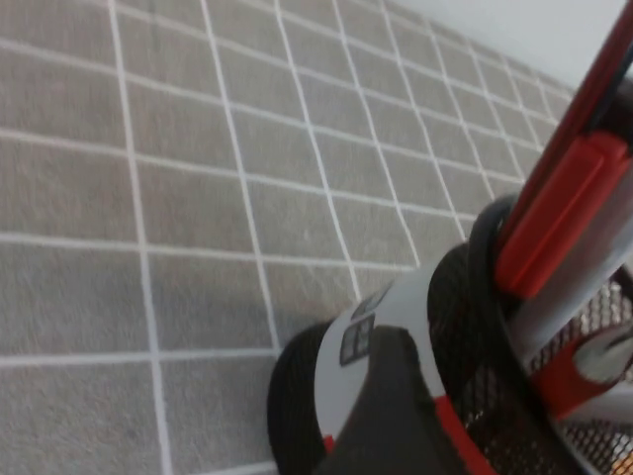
how far apart the holder at [447, 322] and the red pen at [573, 189]
(in metres) No need to be exact. Just the number.
=> 0.04
Would you say the holder at [447, 322] or point [481, 174] is farther from the camera?
=> point [481, 174]
Tell me the distance from the camera to the red pen at [573, 189]. (in metres) No need to be exact. Just the number.
=> 0.13
How far is point [232, 133] away from point [481, 174]? (in metres) No need to be exact. Just the number.
=> 0.19
Nearer to camera: point [232, 133], or point [96, 232]?
=> point [96, 232]
